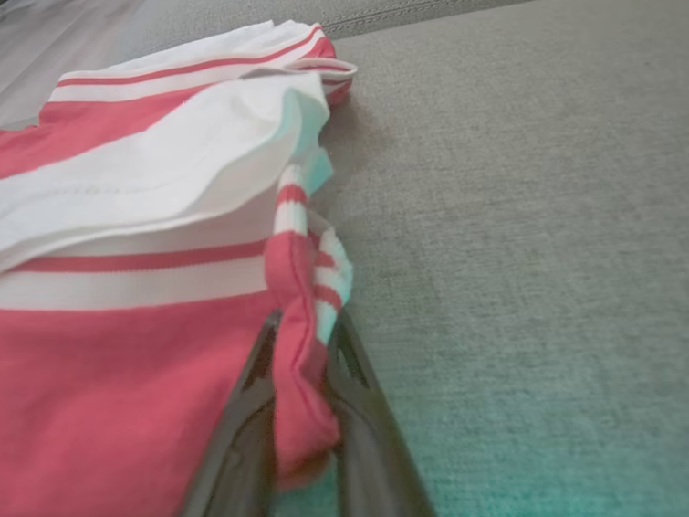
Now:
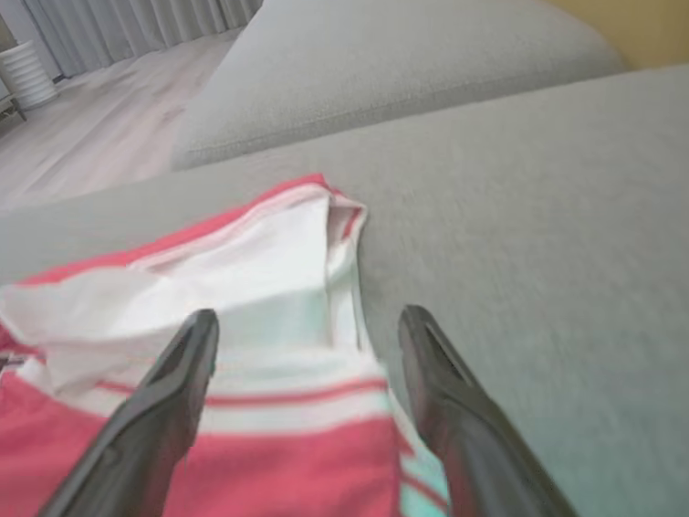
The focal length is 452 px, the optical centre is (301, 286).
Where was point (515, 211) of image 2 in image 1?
[530, 158]
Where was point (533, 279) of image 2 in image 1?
[562, 266]
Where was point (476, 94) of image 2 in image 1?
[467, 8]
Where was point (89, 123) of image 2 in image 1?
[36, 49]
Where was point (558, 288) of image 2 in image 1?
[601, 282]
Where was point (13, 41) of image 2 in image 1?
out of view
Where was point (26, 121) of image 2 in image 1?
out of view
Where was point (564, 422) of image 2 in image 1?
out of view
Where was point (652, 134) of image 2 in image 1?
out of view
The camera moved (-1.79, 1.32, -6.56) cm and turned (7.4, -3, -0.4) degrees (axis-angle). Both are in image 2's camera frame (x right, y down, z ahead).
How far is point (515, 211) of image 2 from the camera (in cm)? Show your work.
In image 1: (530, 158)
Lens distortion: small
With the camera's turn undone = (530, 158) rotated by (-7.4, 3, 0.4) degrees = (554, 218)
Disparity in x = 554 - 515 = 39 px
Pixels from centre = 554 - 301 = 253 px
Depth = (focal length * move right - pixels from centre * move ahead) / disparity = (452 * (-1.79) - 253 * (-6.56)) / 39 = (-809.08 - (-1659.68)) / 39 = 850.6 / 39 = 21.8 cm
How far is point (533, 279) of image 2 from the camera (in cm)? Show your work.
In image 1: (562, 266)
Lens distortion: small
With the camera's turn undone = (562, 266) rotated by (-7.4, 3, 0.4) degrees = (595, 327)
Disparity in x = 595 - 533 = 62 px
Pixels from centre = 595 - 301 = 294 px
Depth = (focal length * move right - pixels from centre * move ahead) / disparity = (452 * (-1.79) - 294 * (-6.56)) / 62 = (-809.08 - (-1928.64)) / 62 = 1119.56 / 62 = 18.1 cm
